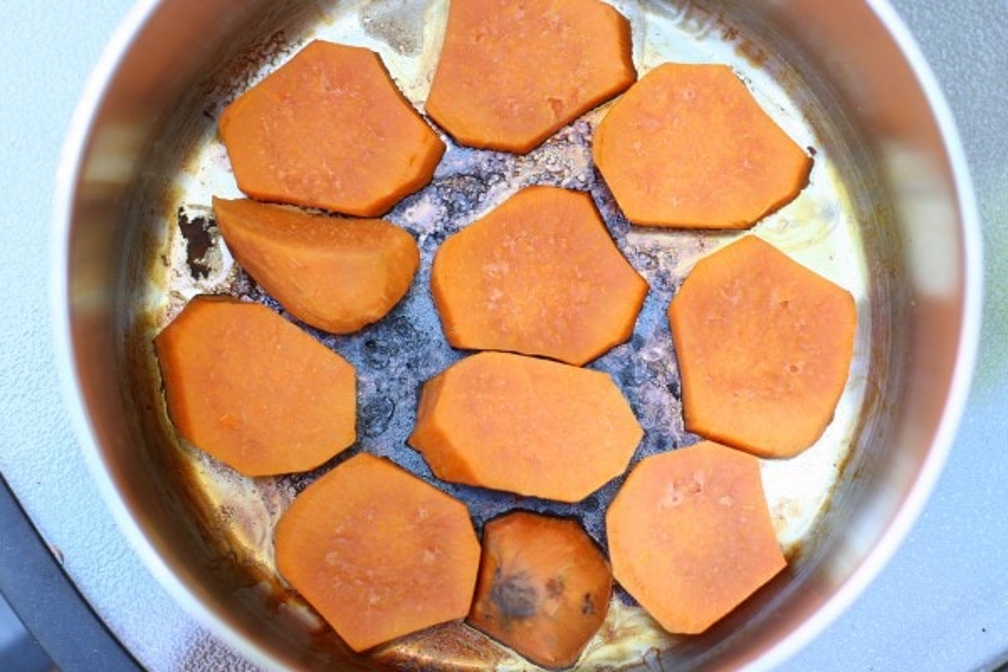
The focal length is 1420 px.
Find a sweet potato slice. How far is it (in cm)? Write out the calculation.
Pixel: (525, 427)
Opposite edges: (417, 415), (640, 437)
Apparent span = sqrt((640 - 417)**2 + (437 - 415)**2) = 224 px
Real span ~ 5.6 cm
Depth = focal length * real span / apparent span = 1420 * 5.6 / 224 = 35.5 cm
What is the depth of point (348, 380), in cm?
36.1
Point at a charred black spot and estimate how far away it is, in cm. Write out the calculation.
Pixel: (195, 242)
Opposite edges: (182, 209), (200, 276)
Apparent span = sqrt((200 - 182)**2 + (276 - 209)**2) = 69 px
Real span ~ 1.8 cm
Depth = focal length * real span / apparent span = 1420 * 1.8 / 69 = 37.0 cm
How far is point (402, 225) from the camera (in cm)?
37.4
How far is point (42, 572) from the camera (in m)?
0.34
